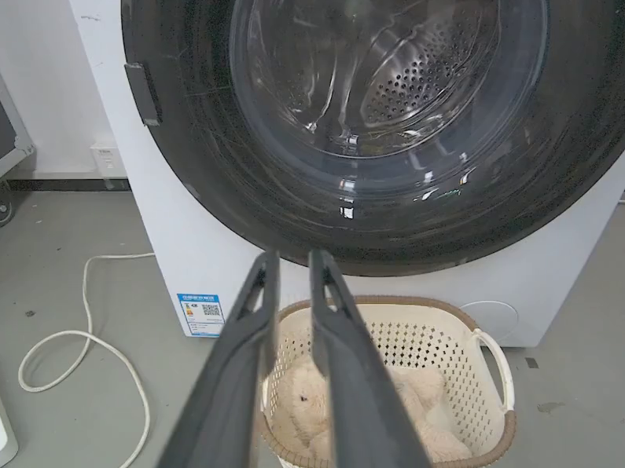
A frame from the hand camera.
Input: What depth does the camera see point (90, 289) at? (in centimetres) A rough figure will do. Say it as you would aloud.
Output: eighty-two centimetres
Input: Which is closer to the camera if you compare point (251, 250) and point (587, 36)?
Output: point (587, 36)
Input: How far off is point (214, 232) from whoever took this picture? (in centimetres) A rough figure will do. Say it as you would aloud.
Output: fifty-two centimetres
Input: Is it the case that point (139, 342) is closer to the camera than point (298, 461)?
Output: no
